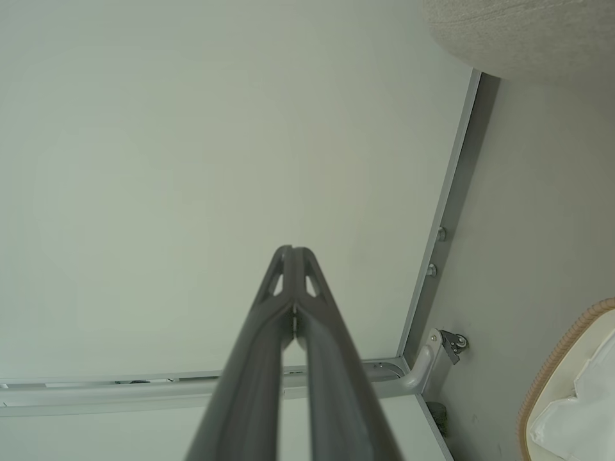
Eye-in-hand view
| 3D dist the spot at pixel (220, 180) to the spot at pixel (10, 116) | 39.6 cm |
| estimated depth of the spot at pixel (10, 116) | 51.3 cm |
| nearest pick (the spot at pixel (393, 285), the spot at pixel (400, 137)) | The spot at pixel (400, 137) |
